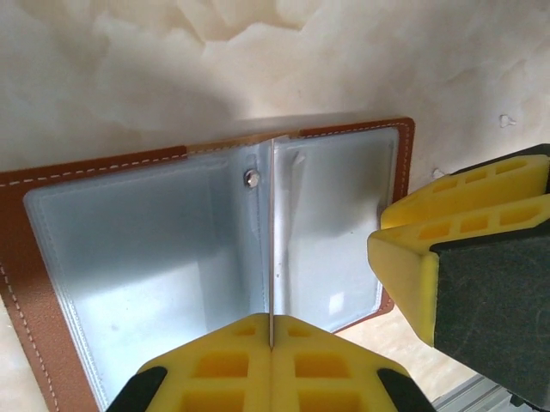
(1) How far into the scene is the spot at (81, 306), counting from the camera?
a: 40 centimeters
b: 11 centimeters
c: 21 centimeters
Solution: b
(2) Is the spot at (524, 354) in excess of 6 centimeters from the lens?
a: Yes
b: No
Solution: a
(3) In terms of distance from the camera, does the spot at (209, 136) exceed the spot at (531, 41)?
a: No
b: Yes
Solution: a
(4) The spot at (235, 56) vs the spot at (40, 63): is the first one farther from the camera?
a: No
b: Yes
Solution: b
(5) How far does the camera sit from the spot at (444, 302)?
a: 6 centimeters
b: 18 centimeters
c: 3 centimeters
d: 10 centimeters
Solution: d
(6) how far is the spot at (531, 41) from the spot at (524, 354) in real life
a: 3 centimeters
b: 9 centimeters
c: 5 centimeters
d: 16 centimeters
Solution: d
